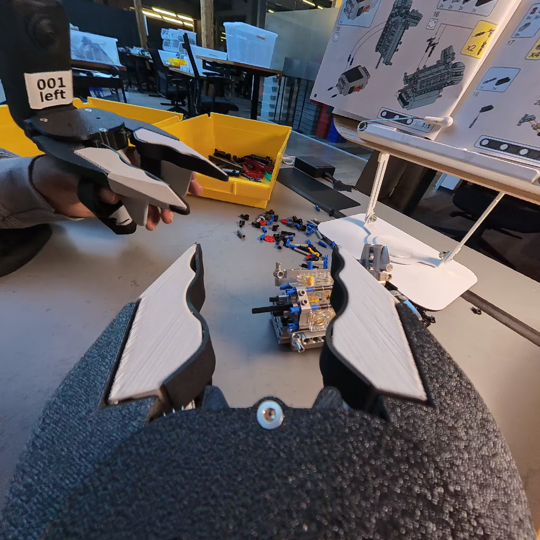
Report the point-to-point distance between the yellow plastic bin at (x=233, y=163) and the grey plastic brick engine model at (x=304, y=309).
20.5 inches
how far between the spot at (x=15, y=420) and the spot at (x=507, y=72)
19.4 inches
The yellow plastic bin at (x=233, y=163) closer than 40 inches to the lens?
yep
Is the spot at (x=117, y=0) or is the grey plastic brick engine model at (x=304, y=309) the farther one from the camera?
the spot at (x=117, y=0)
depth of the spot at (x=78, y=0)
168.7 inches
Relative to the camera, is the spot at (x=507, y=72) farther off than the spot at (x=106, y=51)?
nope
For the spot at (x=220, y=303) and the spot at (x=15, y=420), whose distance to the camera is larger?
the spot at (x=220, y=303)
